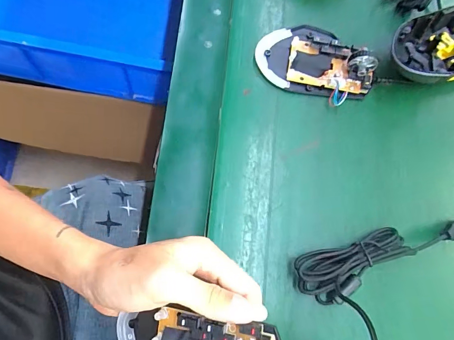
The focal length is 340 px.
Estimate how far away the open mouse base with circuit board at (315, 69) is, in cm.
31.9
